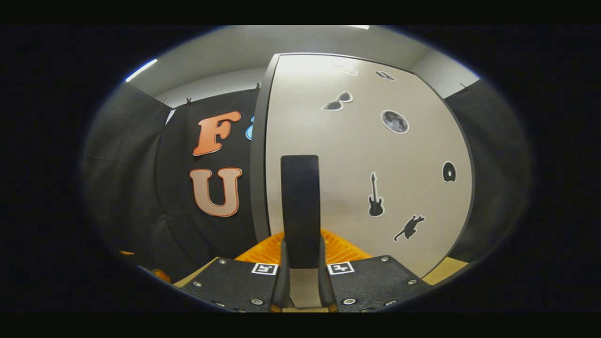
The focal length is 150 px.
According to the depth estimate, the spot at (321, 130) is 163 mm from the camera.
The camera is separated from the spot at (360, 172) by 157 mm.
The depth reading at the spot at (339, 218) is 150 mm.
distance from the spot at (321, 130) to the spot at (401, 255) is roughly 222 mm
